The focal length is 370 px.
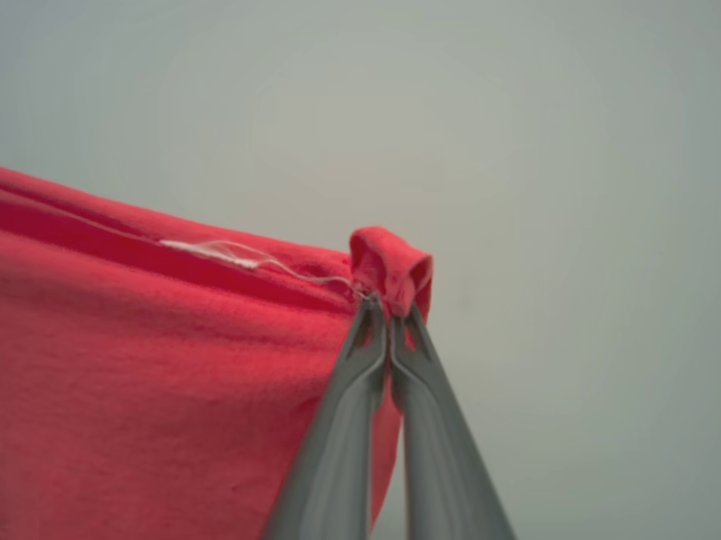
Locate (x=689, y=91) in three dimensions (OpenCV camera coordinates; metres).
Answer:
(0.282, -0.154, 0.296)

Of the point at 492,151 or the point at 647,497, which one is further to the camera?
the point at 647,497

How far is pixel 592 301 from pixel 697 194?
11.4 centimetres

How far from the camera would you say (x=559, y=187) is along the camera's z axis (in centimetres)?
29.4

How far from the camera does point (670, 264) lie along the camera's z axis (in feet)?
0.943

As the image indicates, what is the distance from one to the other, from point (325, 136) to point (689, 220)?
329mm

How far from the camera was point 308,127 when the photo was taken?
39.4cm

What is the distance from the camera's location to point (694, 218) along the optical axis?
0.274m

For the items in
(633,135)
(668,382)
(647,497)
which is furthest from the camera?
(647,497)

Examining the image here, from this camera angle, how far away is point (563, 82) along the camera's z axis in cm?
31.2

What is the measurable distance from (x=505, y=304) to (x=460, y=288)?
0.140 ft

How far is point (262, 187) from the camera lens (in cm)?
45.1

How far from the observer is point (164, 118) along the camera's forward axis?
1.502ft

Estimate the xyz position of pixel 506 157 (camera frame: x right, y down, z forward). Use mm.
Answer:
(121, -94, 302)

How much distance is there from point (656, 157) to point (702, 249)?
83 millimetres

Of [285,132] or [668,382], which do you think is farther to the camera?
[285,132]

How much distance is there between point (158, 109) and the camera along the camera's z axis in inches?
17.91

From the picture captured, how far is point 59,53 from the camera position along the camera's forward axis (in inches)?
18.80

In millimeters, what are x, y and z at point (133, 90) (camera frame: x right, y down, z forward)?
(-280, -222, 457)

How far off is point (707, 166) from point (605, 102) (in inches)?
3.62

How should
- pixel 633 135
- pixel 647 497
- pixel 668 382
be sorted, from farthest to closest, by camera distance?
pixel 647 497
pixel 668 382
pixel 633 135

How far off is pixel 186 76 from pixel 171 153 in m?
0.096

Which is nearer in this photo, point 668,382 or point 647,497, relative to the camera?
point 668,382
